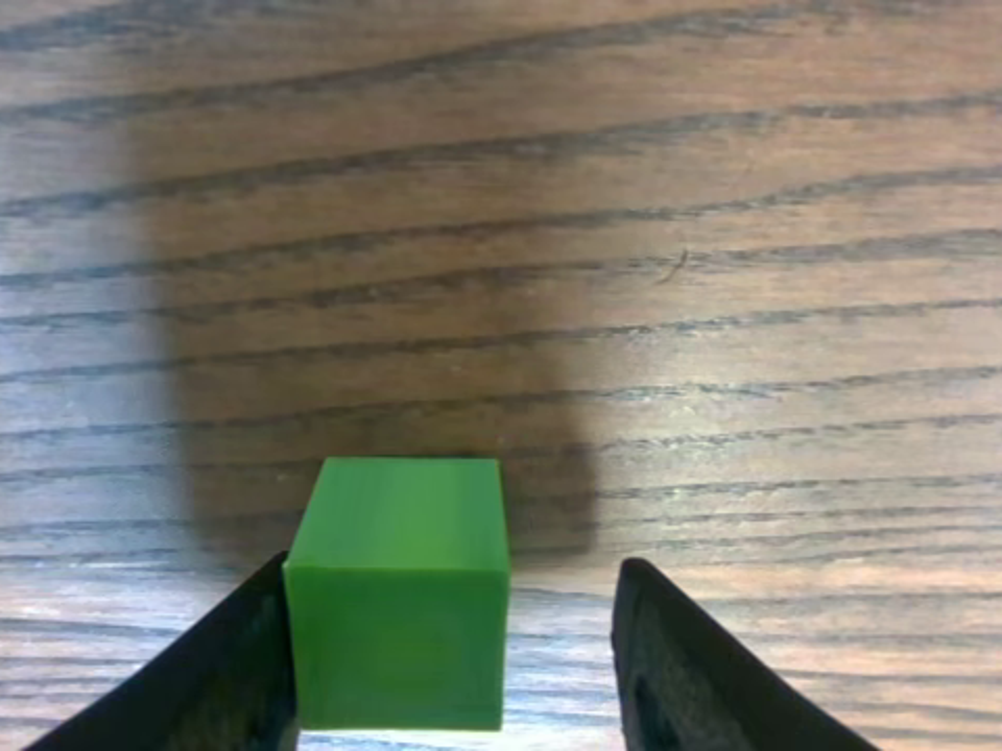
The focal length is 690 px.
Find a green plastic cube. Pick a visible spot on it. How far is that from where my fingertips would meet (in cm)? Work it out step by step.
Where the fingertips would meet: pixel (460, 592), depth ≈ 9.9 cm
Green plastic cube: pixel (399, 570), depth ≈ 7.7 cm
Forward = object depth − fingertip depth = 7.7 − 9.9 = -2.2 cm
Right of the fingertips ≈ -0.7 cm
Down from the fingertips ≈ -0.9 cm
Straight-line distance = √(forward² + right² + down²) = √((-2.2)² + (-0.7)² + (-0.9)²) = 2.5 cm
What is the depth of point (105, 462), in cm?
10.7
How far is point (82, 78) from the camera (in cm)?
8.6
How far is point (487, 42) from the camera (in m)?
0.09
